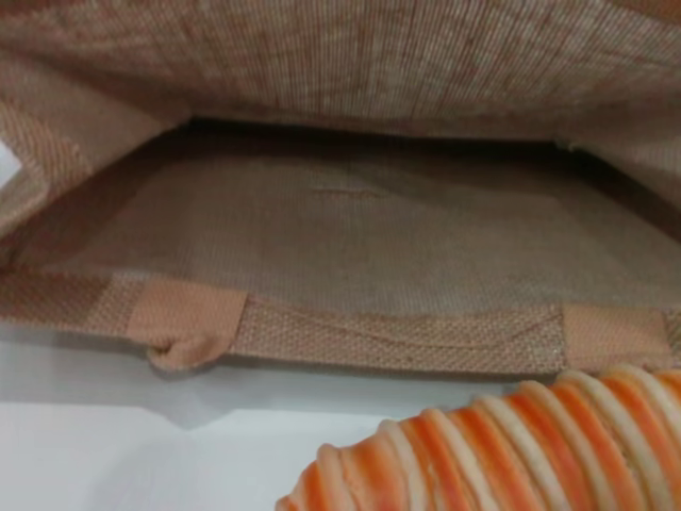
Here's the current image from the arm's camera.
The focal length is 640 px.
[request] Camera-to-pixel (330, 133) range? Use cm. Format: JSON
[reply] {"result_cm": 34.6}
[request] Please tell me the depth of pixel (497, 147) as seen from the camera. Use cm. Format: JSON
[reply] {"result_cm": 36.3}
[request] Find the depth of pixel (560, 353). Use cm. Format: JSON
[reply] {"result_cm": 23.6}
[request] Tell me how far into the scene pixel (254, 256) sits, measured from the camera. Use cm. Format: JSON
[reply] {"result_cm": 26.9}
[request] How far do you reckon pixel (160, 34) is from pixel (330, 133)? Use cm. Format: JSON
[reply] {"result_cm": 13.4}
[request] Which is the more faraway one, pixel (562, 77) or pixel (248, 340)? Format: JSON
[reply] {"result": "pixel (562, 77)"}
